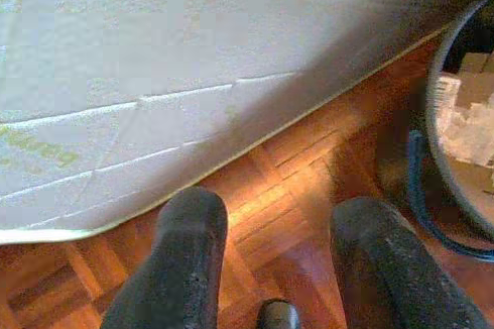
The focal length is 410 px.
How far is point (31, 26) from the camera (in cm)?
17.6
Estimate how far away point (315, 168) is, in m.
0.654
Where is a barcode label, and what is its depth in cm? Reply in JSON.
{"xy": [448, 85], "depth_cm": 48.3}
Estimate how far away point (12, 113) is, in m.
0.221
